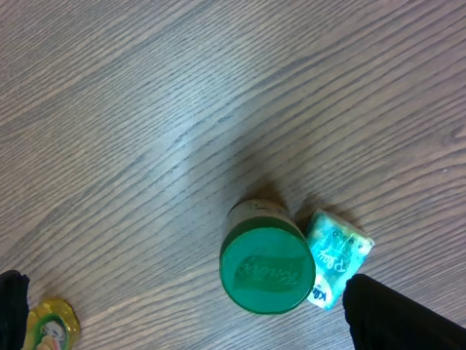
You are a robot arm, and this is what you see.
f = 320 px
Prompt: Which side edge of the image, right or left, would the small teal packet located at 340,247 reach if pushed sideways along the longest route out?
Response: left

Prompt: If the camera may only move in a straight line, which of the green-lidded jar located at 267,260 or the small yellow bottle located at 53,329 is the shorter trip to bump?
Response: the green-lidded jar

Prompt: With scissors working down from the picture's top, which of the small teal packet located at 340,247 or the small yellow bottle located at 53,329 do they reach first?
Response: the small teal packet

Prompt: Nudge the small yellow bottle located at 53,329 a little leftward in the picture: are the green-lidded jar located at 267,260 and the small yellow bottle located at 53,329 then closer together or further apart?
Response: further apart

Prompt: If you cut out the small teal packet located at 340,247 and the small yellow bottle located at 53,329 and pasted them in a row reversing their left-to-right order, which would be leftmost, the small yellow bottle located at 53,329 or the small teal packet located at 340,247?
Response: the small teal packet

